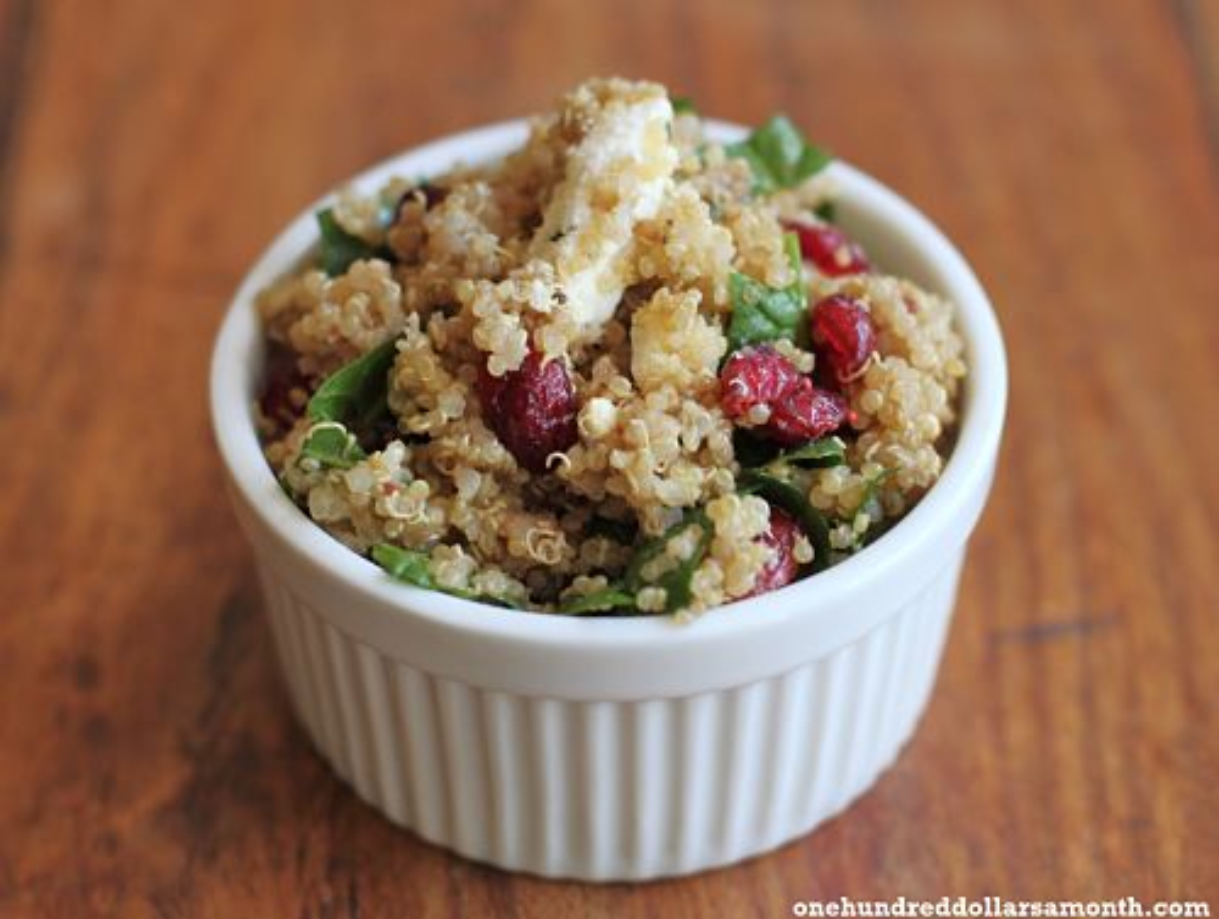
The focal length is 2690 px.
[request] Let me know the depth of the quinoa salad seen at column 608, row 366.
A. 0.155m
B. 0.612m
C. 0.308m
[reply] C
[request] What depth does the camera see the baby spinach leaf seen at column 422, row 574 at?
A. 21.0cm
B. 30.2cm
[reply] B
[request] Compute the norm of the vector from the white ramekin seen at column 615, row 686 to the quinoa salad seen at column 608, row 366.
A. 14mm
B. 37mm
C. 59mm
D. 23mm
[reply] B
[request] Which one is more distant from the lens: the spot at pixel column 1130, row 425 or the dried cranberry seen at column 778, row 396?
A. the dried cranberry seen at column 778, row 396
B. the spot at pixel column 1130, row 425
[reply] B
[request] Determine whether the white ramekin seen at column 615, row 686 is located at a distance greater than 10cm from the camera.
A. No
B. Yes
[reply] B
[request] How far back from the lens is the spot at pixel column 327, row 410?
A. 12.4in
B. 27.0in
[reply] A
